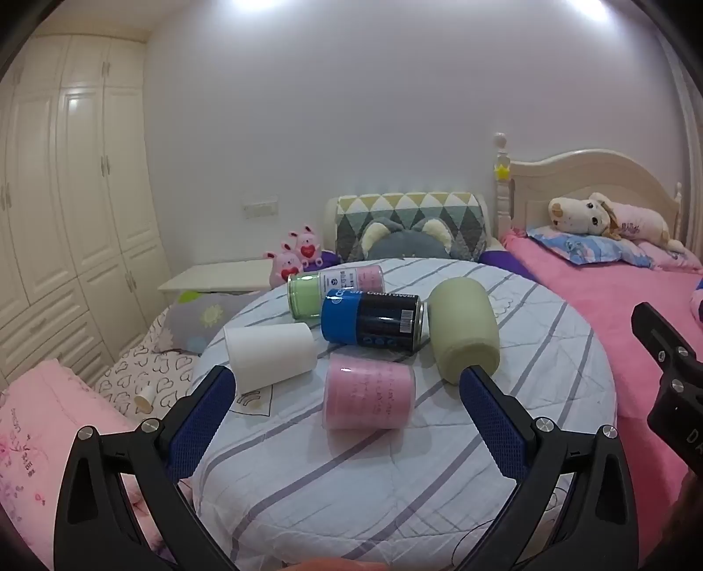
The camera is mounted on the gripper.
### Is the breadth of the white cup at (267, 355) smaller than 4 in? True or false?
true

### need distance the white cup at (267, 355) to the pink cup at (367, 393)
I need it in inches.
4.2

